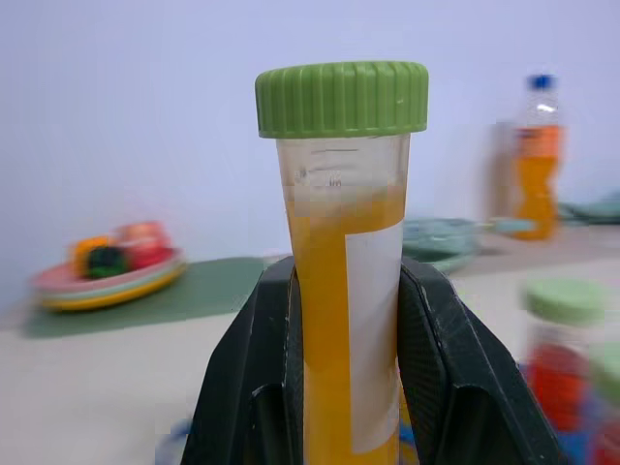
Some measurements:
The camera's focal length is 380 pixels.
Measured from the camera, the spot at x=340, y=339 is 3.3 inches away.
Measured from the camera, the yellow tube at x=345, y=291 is 3.1 inches away.
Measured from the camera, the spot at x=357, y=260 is 3.0 inches away.
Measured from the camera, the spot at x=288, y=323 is 2.7 inches away.
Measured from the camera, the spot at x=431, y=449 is 2.6 inches away.
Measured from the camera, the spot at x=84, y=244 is 22.4 inches away.
